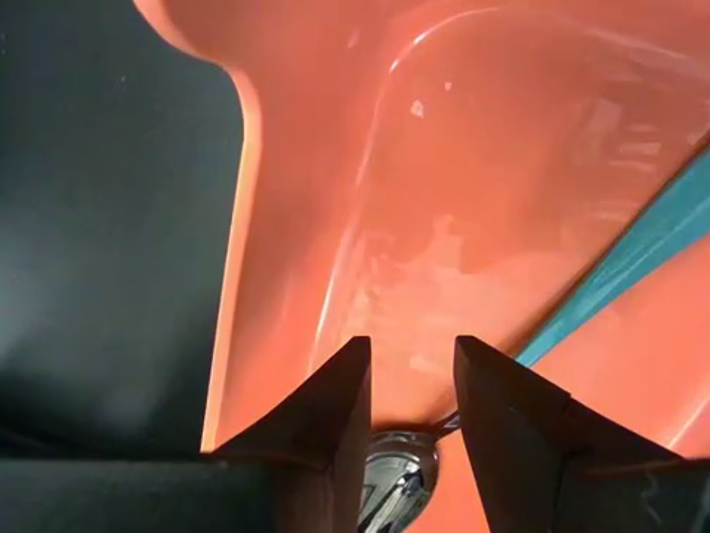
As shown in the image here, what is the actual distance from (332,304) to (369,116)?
0.183 feet

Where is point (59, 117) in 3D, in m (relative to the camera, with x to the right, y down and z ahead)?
(-0.085, -0.043, 0.139)

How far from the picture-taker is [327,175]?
126 millimetres

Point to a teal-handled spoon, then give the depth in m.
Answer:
(658, 236), 0.114 m

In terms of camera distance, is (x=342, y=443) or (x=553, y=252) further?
(x=553, y=252)

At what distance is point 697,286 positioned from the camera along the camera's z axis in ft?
0.394

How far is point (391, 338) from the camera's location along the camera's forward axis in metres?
0.145

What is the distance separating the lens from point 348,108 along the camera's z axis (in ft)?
0.391

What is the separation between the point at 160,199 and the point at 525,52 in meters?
0.108

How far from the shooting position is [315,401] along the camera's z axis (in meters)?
0.072

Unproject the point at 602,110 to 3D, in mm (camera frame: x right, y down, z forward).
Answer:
(57, -36, 109)

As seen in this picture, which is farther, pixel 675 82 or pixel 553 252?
pixel 553 252

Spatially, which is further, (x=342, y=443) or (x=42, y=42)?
(x=42, y=42)

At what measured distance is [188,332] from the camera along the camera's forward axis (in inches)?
6.54

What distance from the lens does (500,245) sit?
12.7cm

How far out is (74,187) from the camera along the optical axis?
149 mm

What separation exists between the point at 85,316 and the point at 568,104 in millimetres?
168
